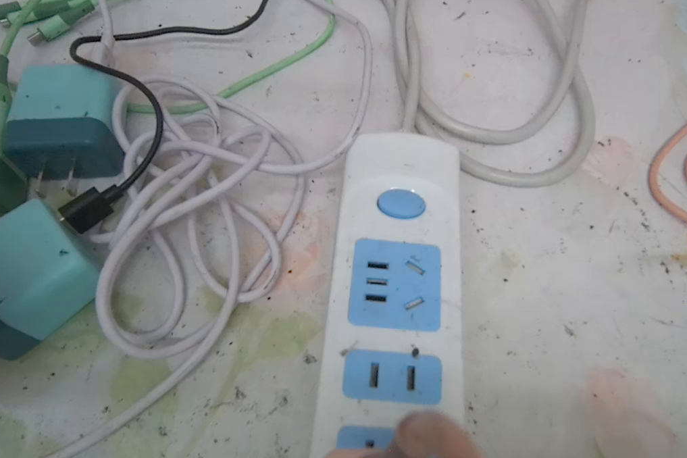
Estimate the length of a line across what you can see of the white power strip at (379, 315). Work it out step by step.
True size ≈ 4.9 cm
Edges: (328, 309), (461, 325)
Apparent size = √((461 − 328)² + (325 − 309)²) = 134 px
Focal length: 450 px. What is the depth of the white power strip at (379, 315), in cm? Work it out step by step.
Distance = focal length × true size / apparent size = 450 × 4.9 / 134 = 16.5 cm
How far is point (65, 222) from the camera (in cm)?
18.6
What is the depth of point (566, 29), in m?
0.292
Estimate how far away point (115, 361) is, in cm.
18.2
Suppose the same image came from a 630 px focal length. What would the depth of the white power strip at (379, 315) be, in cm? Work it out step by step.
Distance = focal length × true size / apparent size = 630 × 4.9 / 134 = 23.0 cm
